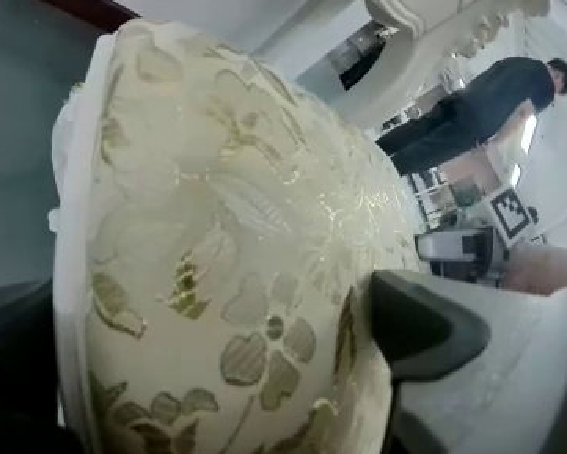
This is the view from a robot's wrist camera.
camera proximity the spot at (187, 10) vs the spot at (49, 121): the spot at (49, 121)
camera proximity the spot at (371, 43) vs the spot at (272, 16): the spot at (272, 16)
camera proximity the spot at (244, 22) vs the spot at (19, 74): the spot at (19, 74)
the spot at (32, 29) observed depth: 0.233 m
